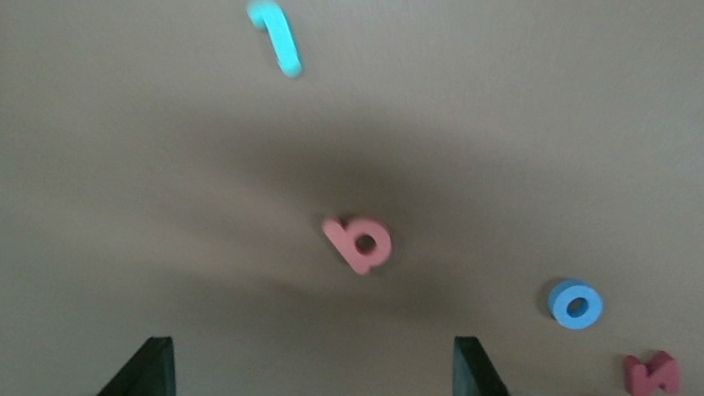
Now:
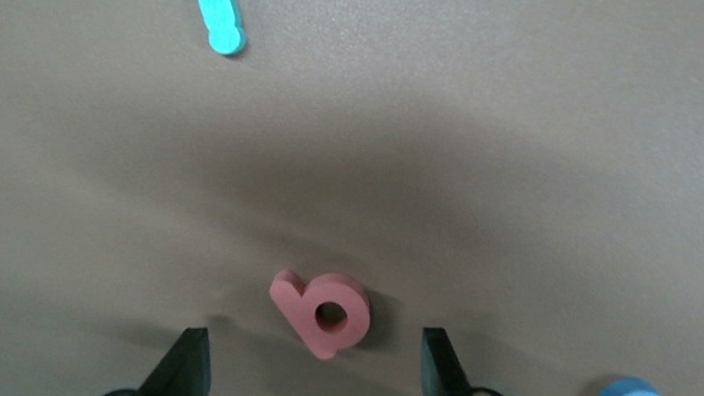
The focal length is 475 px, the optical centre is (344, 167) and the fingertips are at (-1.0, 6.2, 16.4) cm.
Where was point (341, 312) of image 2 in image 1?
[372, 241]
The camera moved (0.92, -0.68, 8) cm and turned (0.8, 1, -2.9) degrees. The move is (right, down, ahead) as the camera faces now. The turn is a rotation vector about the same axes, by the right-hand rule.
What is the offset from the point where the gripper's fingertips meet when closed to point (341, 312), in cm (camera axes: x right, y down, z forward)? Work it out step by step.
Same point in image 1: (372, 241)
Lens distortion: small
With the camera's turn undone = (372, 241) rotated by (-0.8, -1, 2.9) degrees = (360, 249)
Shift in y = 249 - 312 = -63 px
Pixels from centre = 249 - 167 = 82 px
Depth = (focal length × move down - pixels from centre × move ahead) / shift = (475 × (-0.68) - 82 × 8) / (-63) = (-323 - 656) / (-63) = -979 / (-63) = 15.5 cm
Right of the camera = (x - centre x) × depth / focal length = (341 - 344) × 15.5 / 475 = -0.1 cm
Down from the camera = (y - centre y) × depth / focal length = (312 - 167) × 15.5 / 475 = 4.7 cm
From the fingertips = (right, down, depth) - fingertips = (-0.1, 4.7, 15.5) - (-1.0, 6.2, 16.4) = (0.9, -1.5, -0.9) cm
Between the fingers? maybe
